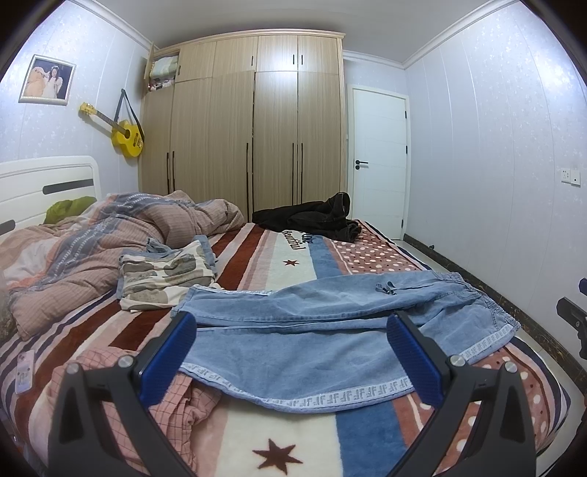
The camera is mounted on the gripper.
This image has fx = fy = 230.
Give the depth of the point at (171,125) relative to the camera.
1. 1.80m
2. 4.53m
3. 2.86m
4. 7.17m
1. 1.80m
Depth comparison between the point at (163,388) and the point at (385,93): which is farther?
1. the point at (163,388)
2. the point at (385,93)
2. the point at (385,93)
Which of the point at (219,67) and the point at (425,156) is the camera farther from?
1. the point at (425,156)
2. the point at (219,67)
1. the point at (425,156)
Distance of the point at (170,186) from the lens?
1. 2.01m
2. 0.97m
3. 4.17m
1. 2.01m
